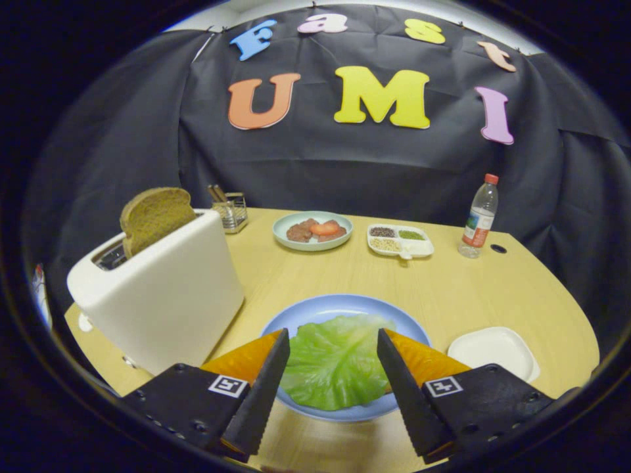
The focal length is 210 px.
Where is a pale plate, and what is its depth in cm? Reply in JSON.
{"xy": [293, 219], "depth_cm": 58.1}
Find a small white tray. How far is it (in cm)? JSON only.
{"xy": [416, 248], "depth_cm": 47.4}
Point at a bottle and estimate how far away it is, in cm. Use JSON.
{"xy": [486, 201], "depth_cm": 39.5}
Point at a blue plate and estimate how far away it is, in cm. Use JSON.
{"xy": [317, 309], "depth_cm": 27.4}
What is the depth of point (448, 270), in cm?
41.1
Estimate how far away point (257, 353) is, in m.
0.100
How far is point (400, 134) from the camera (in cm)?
65.0
